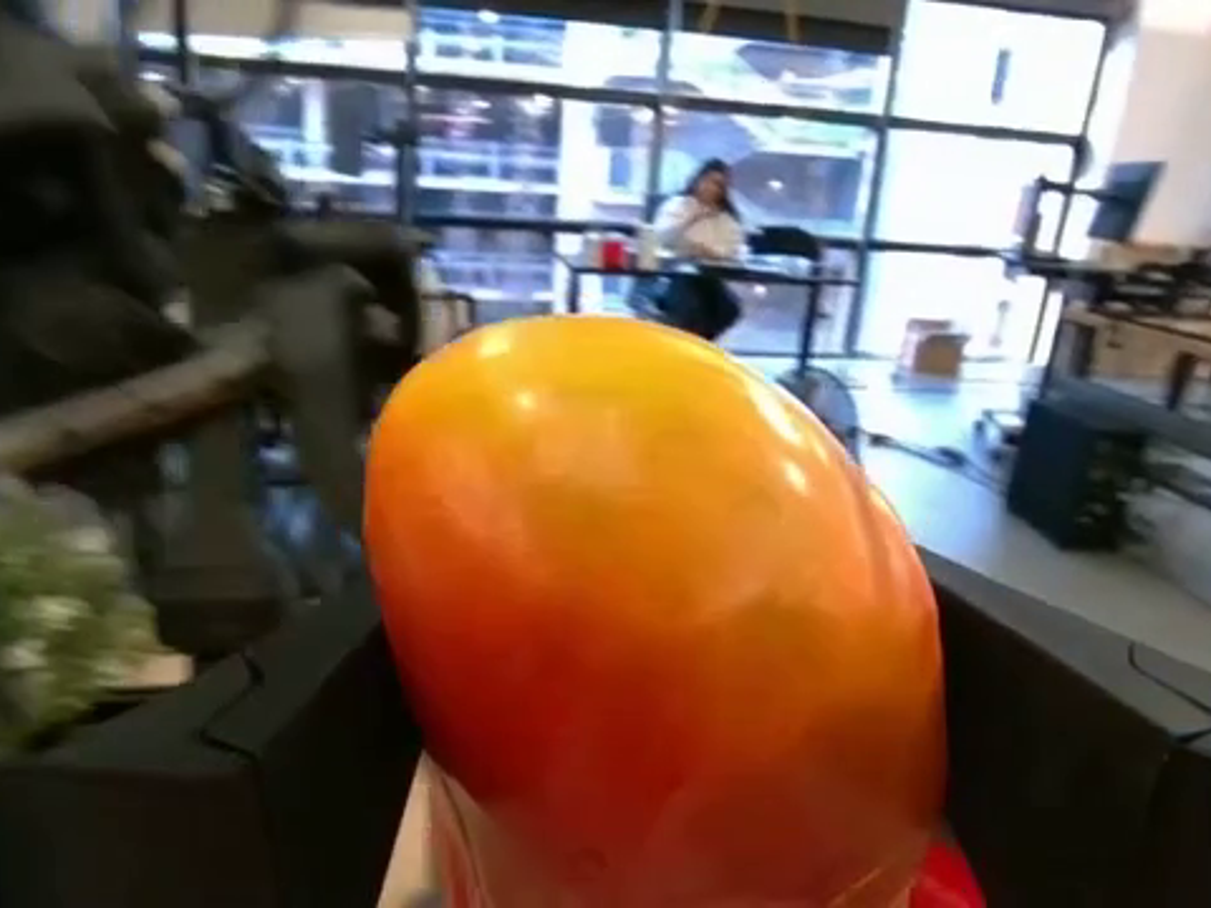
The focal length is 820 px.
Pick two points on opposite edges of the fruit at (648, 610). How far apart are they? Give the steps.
Actual span ≈ 5.6 cm
Edges: (382, 610), (937, 610)
Span in the image = 937 − 382 = 555 px
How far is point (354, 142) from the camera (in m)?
4.178
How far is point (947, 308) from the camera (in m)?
4.931
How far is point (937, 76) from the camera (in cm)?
451.0
